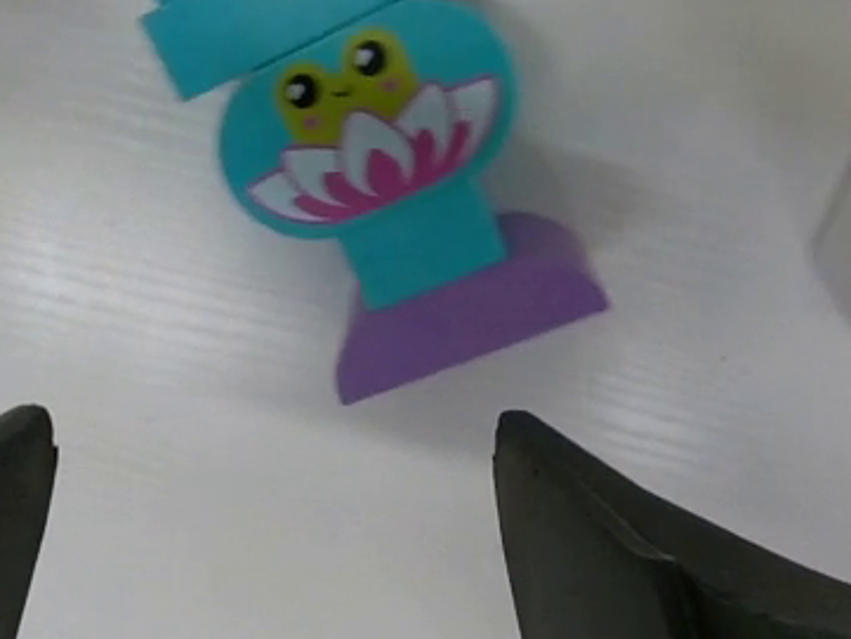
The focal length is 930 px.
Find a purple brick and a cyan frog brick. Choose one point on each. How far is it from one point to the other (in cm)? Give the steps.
Purple brick: pixel (475, 307), depth ~ 20.1 cm
Cyan frog brick: pixel (345, 109), depth ~ 18.6 cm
Gap in the image plane ~ 4.9 cm
Depth gap = 20.1 - 18.6 = 1.5 cm
Total distance = sqrt(gap in the image plane**2 + depth gap**2) = sqrt(4.9**2 + 1.5**2) = 5.1 cm
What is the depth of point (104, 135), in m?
0.227
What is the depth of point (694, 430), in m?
0.239
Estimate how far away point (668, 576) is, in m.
0.081
